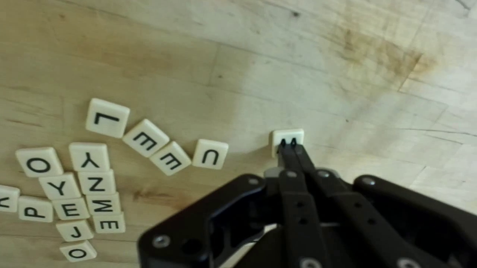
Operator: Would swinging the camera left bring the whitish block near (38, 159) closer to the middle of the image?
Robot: yes
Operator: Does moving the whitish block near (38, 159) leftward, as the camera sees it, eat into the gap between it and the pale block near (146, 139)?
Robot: no
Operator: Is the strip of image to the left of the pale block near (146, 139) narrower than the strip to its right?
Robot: yes
